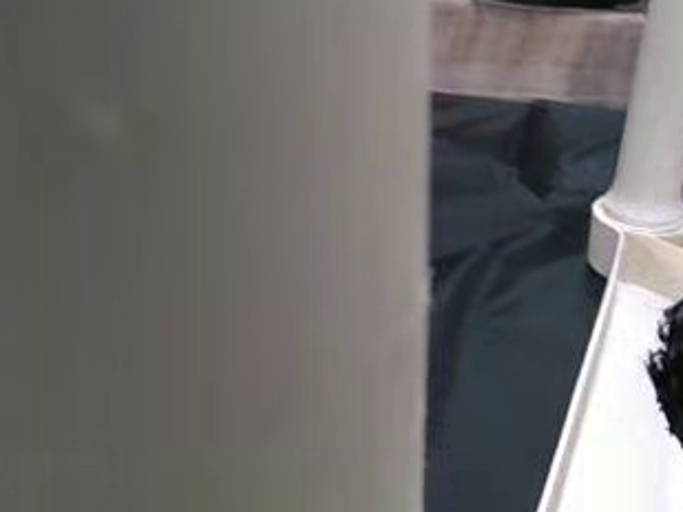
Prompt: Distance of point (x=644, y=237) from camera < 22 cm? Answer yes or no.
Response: no

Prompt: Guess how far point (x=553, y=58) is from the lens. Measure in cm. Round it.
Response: Its depth is about 81 cm.

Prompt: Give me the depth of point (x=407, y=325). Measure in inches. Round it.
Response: Around 3 in.

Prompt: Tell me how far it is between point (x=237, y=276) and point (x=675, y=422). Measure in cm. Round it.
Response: Straight line: 6 cm.

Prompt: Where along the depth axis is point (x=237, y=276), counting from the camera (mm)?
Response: It's 55 mm away.

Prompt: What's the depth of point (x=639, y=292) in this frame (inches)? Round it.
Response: Roughly 14 in.

